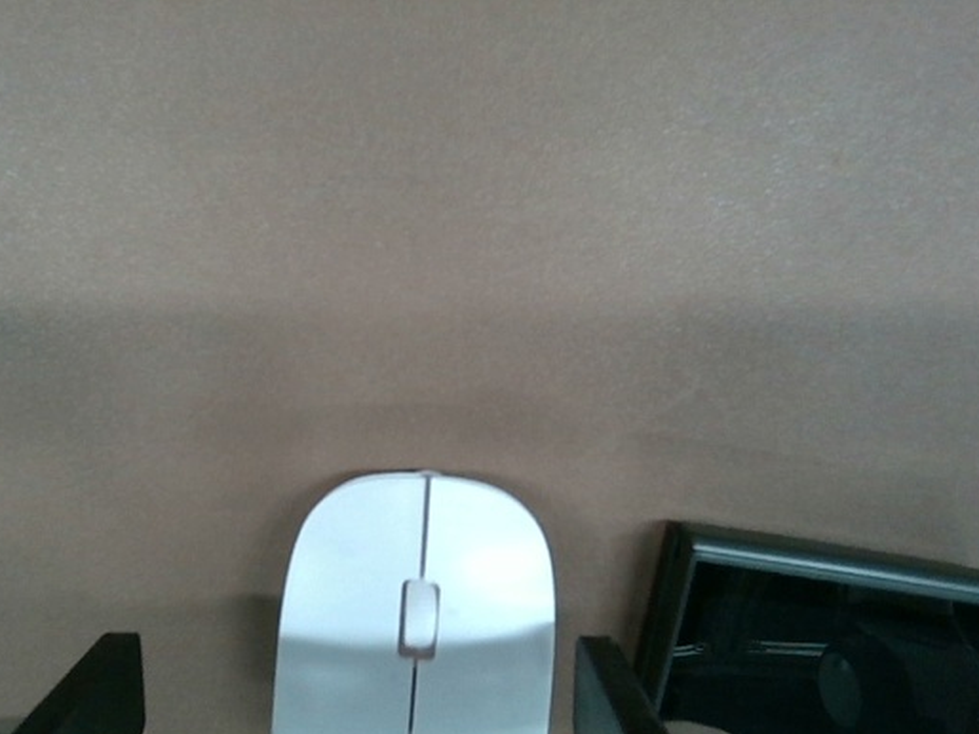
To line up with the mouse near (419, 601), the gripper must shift right.
